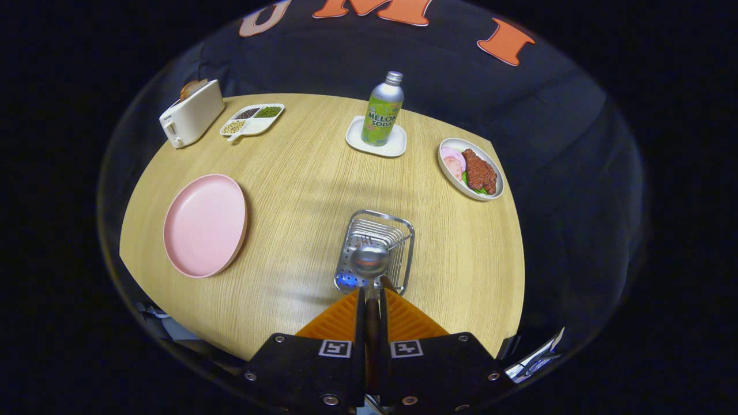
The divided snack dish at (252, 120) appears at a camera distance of 36.0 centimetres.
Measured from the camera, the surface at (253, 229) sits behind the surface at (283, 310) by 4.5 centimetres.
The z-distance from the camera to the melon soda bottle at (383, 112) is 29.8 centimetres.
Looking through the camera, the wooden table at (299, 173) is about 33.6 centimetres away.
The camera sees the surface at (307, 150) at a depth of 36.6 centimetres.
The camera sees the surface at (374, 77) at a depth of 46.6 centimetres.
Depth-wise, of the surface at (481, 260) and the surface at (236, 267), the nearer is the surface at (236, 267).
